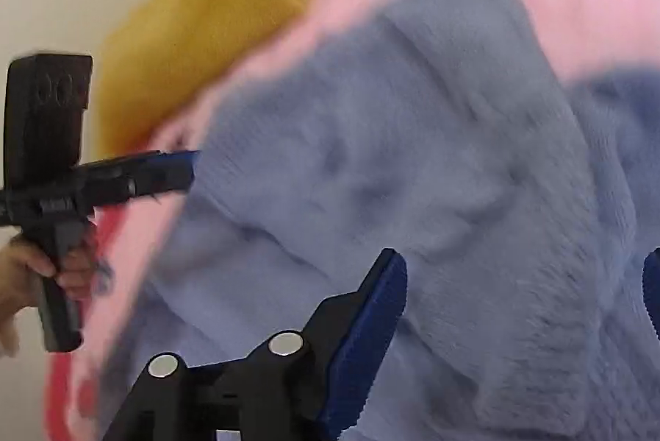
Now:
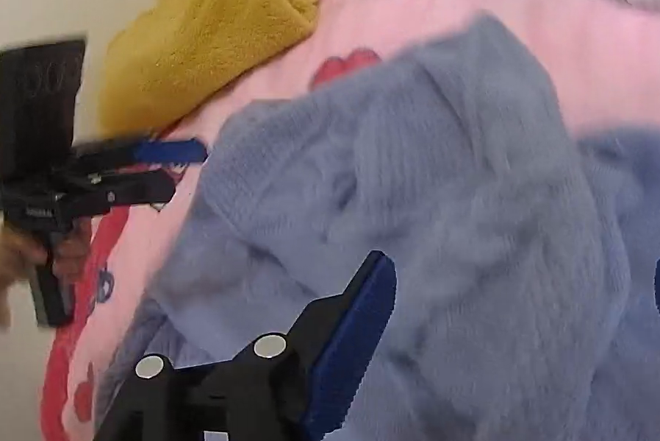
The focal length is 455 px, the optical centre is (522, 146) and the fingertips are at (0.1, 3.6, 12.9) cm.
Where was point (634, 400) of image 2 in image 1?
[646, 350]
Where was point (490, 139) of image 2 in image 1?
[464, 82]
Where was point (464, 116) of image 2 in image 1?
[437, 63]
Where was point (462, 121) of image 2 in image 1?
[436, 69]
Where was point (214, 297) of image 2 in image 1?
[208, 275]
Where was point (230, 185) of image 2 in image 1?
[222, 165]
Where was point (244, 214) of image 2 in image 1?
[238, 193]
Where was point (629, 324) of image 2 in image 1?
[636, 268]
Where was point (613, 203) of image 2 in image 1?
[614, 145]
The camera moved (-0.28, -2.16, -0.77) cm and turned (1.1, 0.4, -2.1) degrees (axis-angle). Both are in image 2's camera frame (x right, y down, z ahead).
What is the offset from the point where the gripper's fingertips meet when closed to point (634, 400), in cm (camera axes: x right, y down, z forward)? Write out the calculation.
Match in image 1: (646, 350)
Lens distortion: too large to triangulate
Depth by eye ≈ 16.1 cm
Right of the camera ≈ 4.6 cm
Down from the camera ≈ 10.4 cm
From the fingertips = (right, down, depth) - fingertips = (4.6, 10.4, 16.1) - (0.1, 3.6, 12.9) = (4.5, 6.8, 3.2) cm
If I closed now, would that point be between the fingertips? no
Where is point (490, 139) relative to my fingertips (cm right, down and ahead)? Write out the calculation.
Match in image 1: (464, 82)
Lens distortion: small
With the camera's turn undone = (464, 82) rotated by (-1.1, -0.4, 2.1) degrees = (463, 89)
Disparity in y = 89 - 139 = -50 px
Pixels from centre = 89 - 146 = -57 px
Depth = (focal length × move down - pixels from centre × move ahead) / disparity = (455 × (-2.16) - (-57) × (-0.77)) / (-50) = (-982.8 - 43.89) / (-50) = -1026.69 / (-50) = 20.5 cm
Right of the camera = (x - centre x) × depth / focal length = (490 - 522) × 20.5 / 455 = -1.4 cm
Down from the camera = (y - centre y) × depth / focal length = (139 - 146) × 20.5 / 455 = -0.3 cm
From the fingertips = (right, down, depth) - fingertips = (-1.4, -0.3, 20.5) - (0.1, 3.6, 12.9) = (-1.5, -3.9, 7.6) cm
If I closed now, would that point be between the fingertips? no
